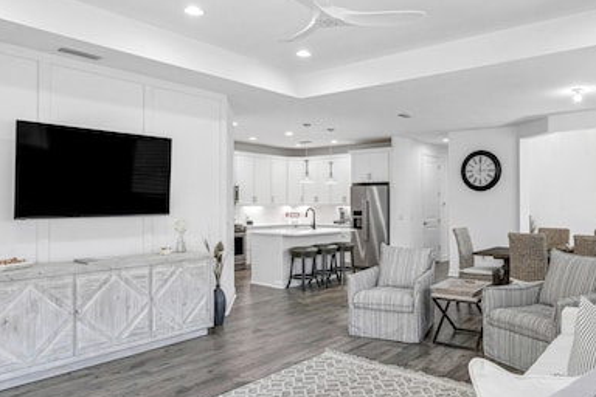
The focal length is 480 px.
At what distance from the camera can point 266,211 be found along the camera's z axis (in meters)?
11.1

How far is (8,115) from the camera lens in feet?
13.6

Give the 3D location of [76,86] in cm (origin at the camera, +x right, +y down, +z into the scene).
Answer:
(-197, -100, 459)

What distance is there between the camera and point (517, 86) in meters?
5.07

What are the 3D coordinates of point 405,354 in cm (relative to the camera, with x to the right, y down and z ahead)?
(95, 137, 409)

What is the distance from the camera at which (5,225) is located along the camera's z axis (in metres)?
4.11

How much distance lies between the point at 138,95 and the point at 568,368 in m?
4.47

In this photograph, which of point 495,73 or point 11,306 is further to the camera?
point 495,73

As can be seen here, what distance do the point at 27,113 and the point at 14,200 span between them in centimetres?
75

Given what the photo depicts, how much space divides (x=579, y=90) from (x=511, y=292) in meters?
2.77

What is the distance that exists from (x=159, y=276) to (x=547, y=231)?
5.14 m

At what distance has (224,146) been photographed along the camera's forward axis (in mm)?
5774

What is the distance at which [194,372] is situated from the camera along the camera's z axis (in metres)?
3.81

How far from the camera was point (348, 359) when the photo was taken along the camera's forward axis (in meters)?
3.99

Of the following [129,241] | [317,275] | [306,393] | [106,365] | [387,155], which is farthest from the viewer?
[387,155]

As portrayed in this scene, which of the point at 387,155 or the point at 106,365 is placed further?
the point at 387,155

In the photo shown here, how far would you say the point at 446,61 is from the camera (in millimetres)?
4624

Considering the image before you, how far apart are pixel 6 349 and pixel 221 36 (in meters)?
3.13

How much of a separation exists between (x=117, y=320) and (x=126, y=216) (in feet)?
3.60

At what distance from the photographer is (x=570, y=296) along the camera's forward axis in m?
3.57

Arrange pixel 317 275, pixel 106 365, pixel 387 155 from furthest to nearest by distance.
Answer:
pixel 387 155, pixel 317 275, pixel 106 365

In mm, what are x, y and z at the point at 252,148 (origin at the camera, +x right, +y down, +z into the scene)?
(-938, -1051, 10470)
